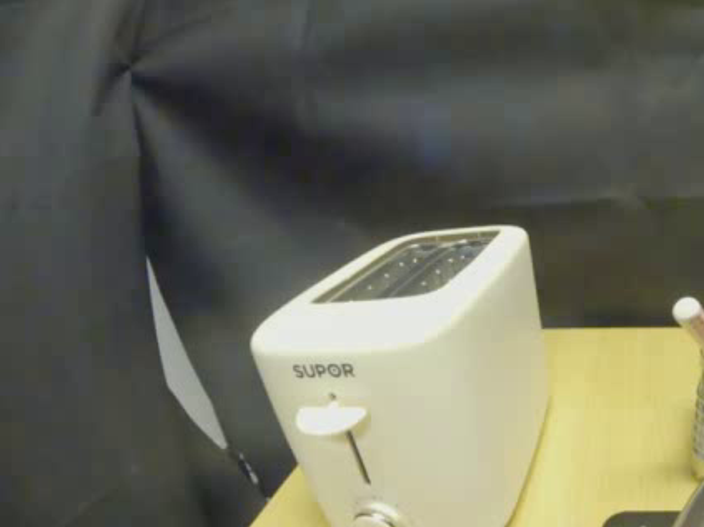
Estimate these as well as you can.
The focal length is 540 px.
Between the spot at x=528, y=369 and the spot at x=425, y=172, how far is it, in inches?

12.1

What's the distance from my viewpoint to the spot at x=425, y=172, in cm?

58.0

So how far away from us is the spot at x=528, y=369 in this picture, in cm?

35.0

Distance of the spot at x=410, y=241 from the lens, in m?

0.412

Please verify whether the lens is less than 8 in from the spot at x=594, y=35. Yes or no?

no

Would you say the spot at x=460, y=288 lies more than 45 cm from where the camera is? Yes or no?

no

